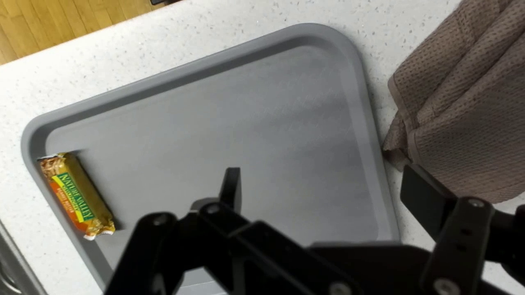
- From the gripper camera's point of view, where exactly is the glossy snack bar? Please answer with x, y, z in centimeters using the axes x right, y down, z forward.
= (-22.8, 6.2, 36.5)
